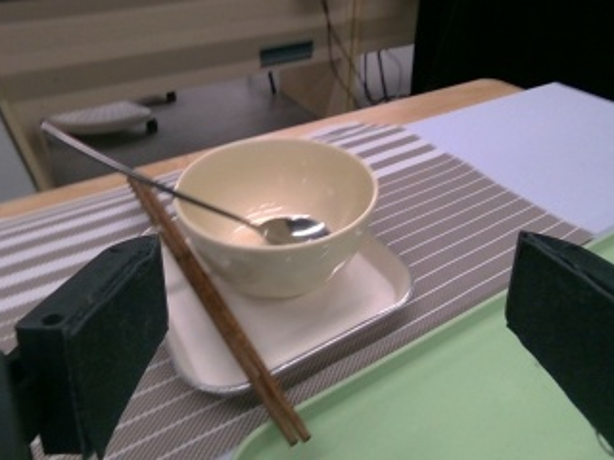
What distance separates the point at (98, 441) from the camera in metres?
About 0.066 m from the camera.
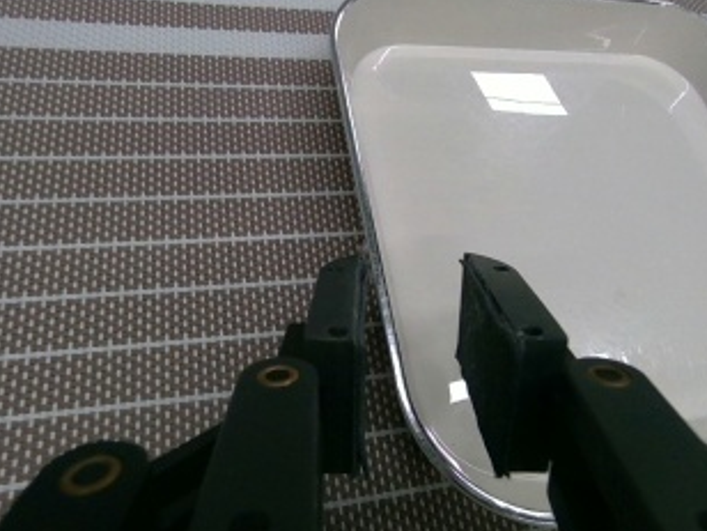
What distance separates the point at (570, 332) from the camera in metres?
About 0.129 m from the camera.
